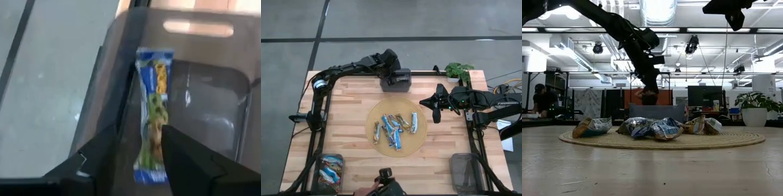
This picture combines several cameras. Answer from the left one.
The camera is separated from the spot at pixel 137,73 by 229mm.
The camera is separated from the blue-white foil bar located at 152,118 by 208mm.
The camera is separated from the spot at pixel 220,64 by 215mm.
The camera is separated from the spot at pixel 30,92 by 1291mm.
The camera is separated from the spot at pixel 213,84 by 218mm.
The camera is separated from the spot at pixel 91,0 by 1303mm.
